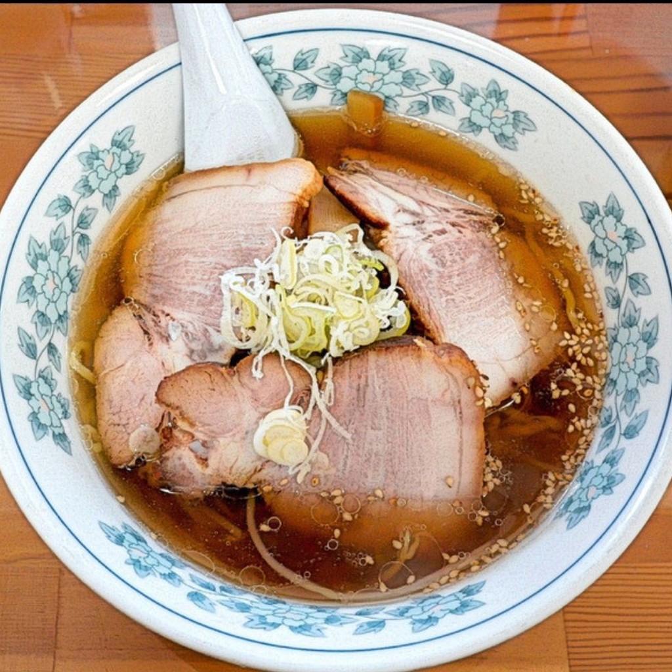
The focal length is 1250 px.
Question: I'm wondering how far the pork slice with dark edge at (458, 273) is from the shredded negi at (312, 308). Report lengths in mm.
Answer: around 56 mm

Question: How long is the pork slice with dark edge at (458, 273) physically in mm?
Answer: around 92 mm

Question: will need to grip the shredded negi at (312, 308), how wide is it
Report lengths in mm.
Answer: around 52 mm

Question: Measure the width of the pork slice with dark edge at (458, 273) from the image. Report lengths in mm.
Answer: around 40 mm

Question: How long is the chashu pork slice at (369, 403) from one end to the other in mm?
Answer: around 96 mm

